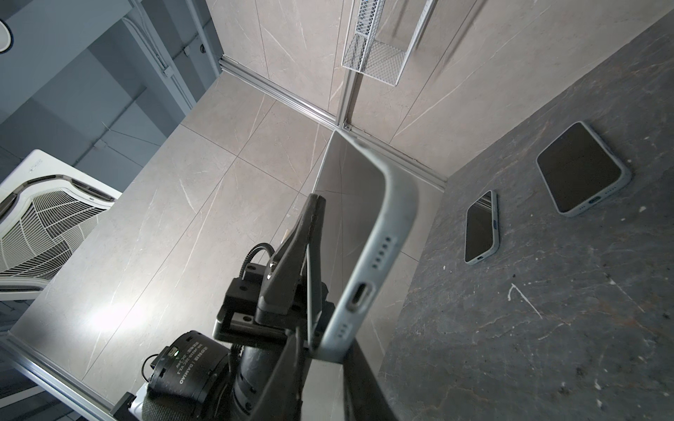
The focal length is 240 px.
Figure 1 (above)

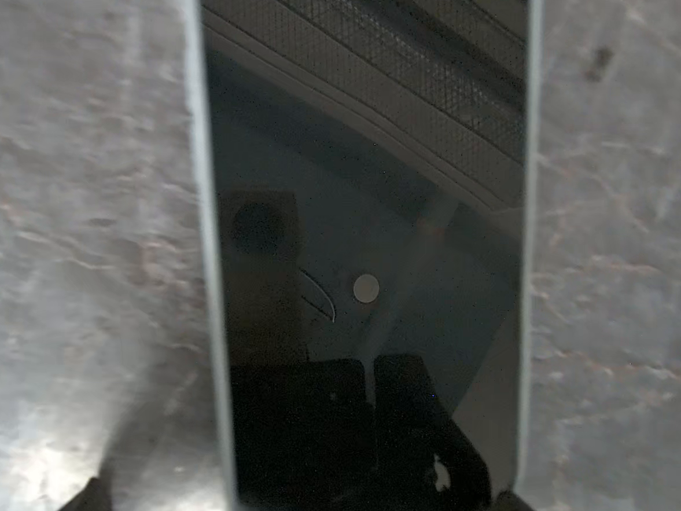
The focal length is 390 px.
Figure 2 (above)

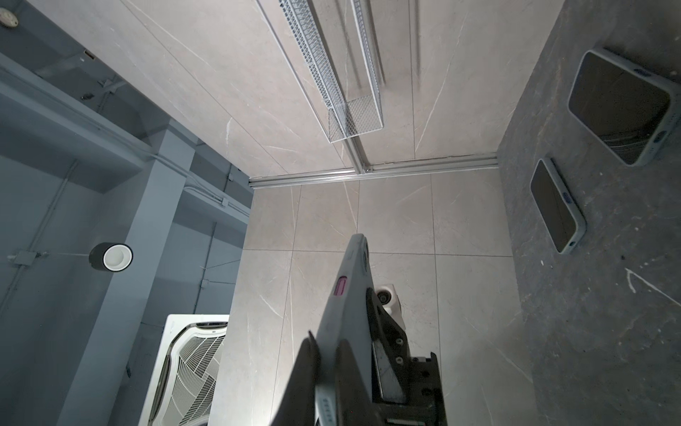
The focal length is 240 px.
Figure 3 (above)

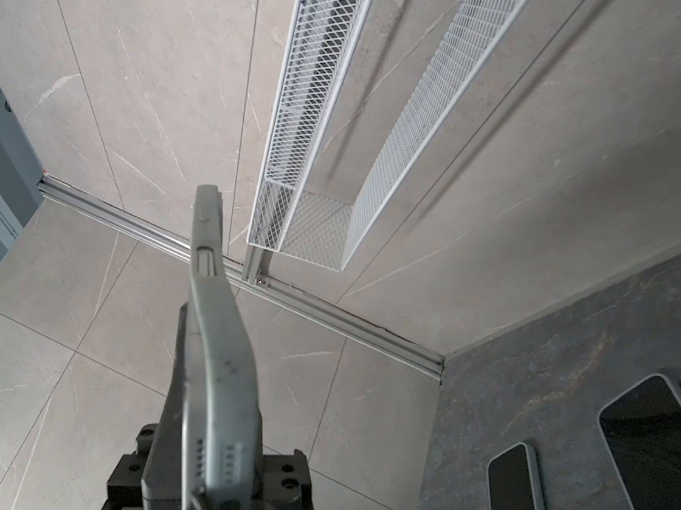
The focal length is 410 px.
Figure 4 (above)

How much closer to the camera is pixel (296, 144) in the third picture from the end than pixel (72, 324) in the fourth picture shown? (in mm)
626 mm
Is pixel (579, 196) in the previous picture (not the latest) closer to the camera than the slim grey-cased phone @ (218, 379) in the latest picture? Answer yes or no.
no
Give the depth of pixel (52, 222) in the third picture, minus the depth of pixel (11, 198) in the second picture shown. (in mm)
1804 mm
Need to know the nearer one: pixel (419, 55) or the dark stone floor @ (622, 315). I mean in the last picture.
pixel (419, 55)
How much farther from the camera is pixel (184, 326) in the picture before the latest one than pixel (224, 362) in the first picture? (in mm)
1760 mm
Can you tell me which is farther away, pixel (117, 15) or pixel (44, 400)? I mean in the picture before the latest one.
pixel (44, 400)
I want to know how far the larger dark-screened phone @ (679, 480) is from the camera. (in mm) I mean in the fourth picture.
385 mm
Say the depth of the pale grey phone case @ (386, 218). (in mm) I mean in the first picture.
64 mm
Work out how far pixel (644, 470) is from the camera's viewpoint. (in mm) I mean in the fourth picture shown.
411 mm
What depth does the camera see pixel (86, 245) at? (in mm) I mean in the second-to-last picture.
2000 mm
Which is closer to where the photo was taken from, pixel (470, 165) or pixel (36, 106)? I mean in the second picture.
pixel (36, 106)
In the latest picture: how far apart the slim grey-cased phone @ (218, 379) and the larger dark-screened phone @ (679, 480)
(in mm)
439 mm
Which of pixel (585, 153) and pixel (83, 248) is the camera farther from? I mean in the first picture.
pixel (83, 248)
